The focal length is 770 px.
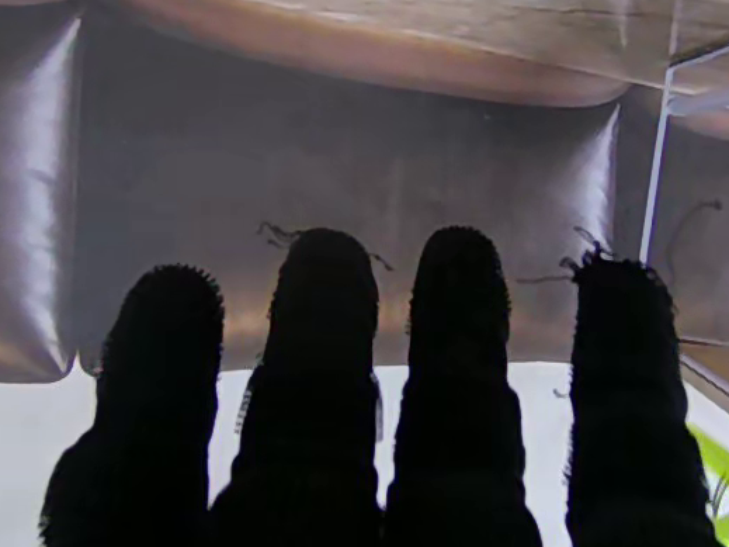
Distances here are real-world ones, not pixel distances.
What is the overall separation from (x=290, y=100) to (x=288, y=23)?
4.6cm

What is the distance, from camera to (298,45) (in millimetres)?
453

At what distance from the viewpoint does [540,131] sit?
553 millimetres

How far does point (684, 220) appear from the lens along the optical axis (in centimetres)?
63.3

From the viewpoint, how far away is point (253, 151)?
0.454 metres

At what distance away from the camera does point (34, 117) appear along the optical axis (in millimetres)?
401

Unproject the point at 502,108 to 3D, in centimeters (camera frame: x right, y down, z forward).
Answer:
(9.9, -11.8, 53.5)

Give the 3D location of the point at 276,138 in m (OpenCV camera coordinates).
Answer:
(-0.052, -0.082, 0.460)

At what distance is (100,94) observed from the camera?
415 mm

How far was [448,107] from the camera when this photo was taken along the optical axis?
0.515 metres

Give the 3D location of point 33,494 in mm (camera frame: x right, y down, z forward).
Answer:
(-168, 111, 410)

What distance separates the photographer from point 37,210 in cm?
40.3

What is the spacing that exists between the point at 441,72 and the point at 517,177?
10.0 centimetres

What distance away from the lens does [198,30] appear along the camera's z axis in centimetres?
43.6
